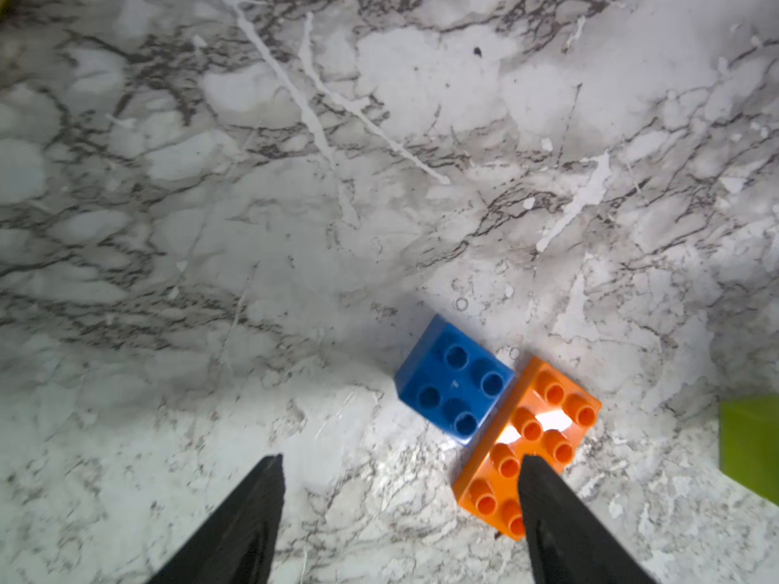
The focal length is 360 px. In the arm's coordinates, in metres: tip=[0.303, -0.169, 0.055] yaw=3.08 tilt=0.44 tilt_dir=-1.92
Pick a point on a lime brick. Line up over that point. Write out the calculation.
Lime brick: at (770, 427)
Going straight down, the gripper lands at: (381, 401)
Offset right in the image ~ 0.152 m
Offset up in the image ~ -0.010 m
Image right, in the arm's axes = (cos(yaw), sin(yaw)) = (cos(3.08), sin(3.08)) = (-0.998, 0.062)
Image up, in the arm's axes = (-sin(yaw), cos(yaw)) = (-0.062, -0.998)
Move = offset right * image right + offset up * image up = 0.152 * (-0.998, 0.062) + (-0.010) * (-0.062, -0.998) = (-0.151, 0.019) m
New position = tip + move = (0.303, -0.169) + (-0.151, 0.019) = (0.152, -0.150) m
Distance to move = sqrt((-0.151)**2 + 0.019**2) = 0.152 m
Lined up before moving (within 0.02 m)? 0.152 >= 0.02, so no
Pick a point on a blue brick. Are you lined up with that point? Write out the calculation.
Blue brick: at (450, 378)
Going straight down, the gripper lands at: (381, 401)
Offset right in the image ~ 0.023 m
Offset up in the image ~ 0.013 m
Image right, in the arm's axes = (cos(yaw), sin(yaw)) = (cos(3.08), sin(3.08)) = (-0.998, 0.062)
Image up, in the arm's axes = (-sin(yaw), cos(yaw)) = (-0.062, -0.998)
Move = offset right * image right + offset up * image up = 0.023 * (-0.998, 0.062) + 0.013 * (-0.062, -0.998) = (-0.024, -0.012) m
New position = tip + move = (0.303, -0.169) + (-0.024, -0.012) = (0.279, -0.181) m
Distance to move = sqrt((-0.024)**2 + (-0.012)**2) = 0.027 m
Lined up (within 0.02 m)? 0.027 >= 0.02, so no
